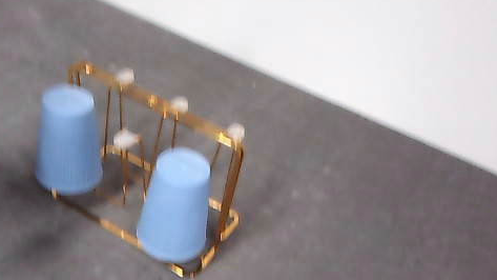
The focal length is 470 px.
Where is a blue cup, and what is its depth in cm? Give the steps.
Position in the image: (67, 159)
Endpoints: (69, 85), (69, 194)
Size in pixels = 194 − 85 = 109 px
True size ≈ 12.8 cm
Distance from the camera = focal length × true size ÷ size in pixels = 470 × 12.8 ÷ 109 = 55.2 cm
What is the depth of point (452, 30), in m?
0.707
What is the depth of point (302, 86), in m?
0.890
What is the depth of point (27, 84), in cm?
76.8
